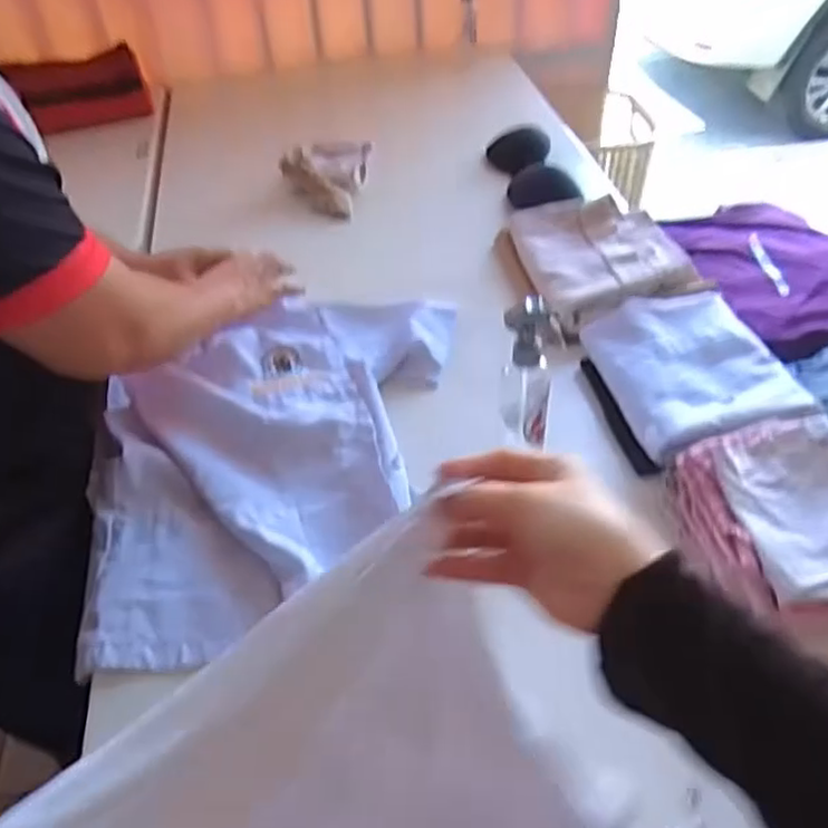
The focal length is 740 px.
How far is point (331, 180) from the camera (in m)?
1.224
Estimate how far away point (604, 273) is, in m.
1.002
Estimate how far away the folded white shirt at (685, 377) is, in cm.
83.6
